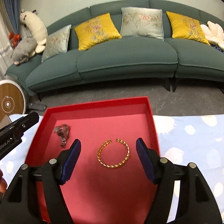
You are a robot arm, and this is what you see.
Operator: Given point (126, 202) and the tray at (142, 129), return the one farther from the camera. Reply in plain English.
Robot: The tray at (142, 129), it's more distant.
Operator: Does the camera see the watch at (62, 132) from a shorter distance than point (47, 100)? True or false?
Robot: true
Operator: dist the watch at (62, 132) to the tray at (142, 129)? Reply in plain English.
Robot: About 17.1 cm.
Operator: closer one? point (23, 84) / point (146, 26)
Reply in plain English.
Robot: The closer one is point (146, 26).
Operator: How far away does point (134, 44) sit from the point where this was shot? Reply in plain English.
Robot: About 62.6 cm from the camera.
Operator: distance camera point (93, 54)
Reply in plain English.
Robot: I'd say 66.6 cm.
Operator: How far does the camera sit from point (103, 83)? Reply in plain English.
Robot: About 105.4 cm.
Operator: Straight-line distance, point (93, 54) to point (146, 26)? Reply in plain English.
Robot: 57.1 cm or so.
